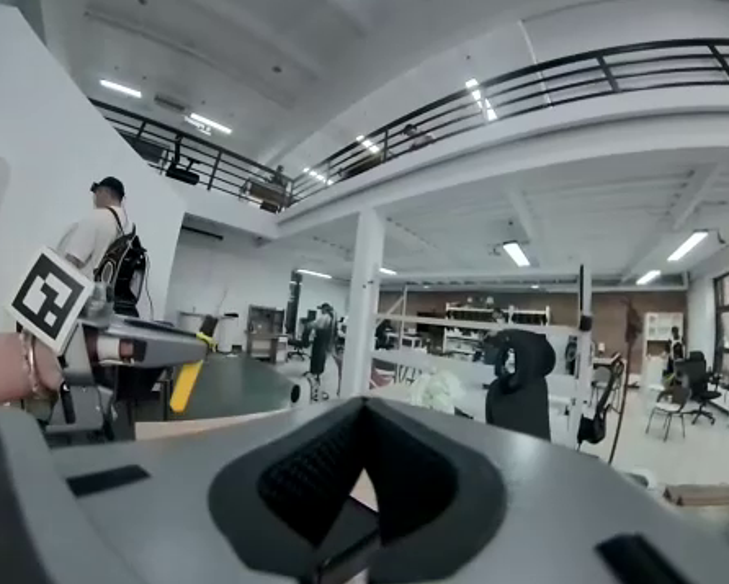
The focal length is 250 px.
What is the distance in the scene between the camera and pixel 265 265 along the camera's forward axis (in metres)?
5.69

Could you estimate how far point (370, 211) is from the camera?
2756mm

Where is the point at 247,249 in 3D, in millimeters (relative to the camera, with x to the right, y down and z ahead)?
(-2712, -960, 5355)

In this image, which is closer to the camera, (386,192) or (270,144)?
(386,192)

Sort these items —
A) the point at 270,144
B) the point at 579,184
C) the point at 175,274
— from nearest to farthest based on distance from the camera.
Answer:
the point at 579,184 < the point at 175,274 < the point at 270,144

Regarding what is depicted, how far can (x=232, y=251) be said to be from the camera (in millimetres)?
5134

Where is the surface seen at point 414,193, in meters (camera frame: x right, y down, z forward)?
(0.502, -0.987, 2.333)

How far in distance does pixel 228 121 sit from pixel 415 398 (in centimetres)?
832.2

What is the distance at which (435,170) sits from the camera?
2.17 meters

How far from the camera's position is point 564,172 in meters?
1.49

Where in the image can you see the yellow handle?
(187, 385)

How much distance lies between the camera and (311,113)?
189.11 inches

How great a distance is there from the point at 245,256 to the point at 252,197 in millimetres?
1410

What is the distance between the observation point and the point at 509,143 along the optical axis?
5.484 ft

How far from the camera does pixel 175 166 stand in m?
3.42

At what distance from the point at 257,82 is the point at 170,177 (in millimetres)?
3365

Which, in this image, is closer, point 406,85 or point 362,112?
point 406,85

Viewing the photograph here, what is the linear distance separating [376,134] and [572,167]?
262.6 cm
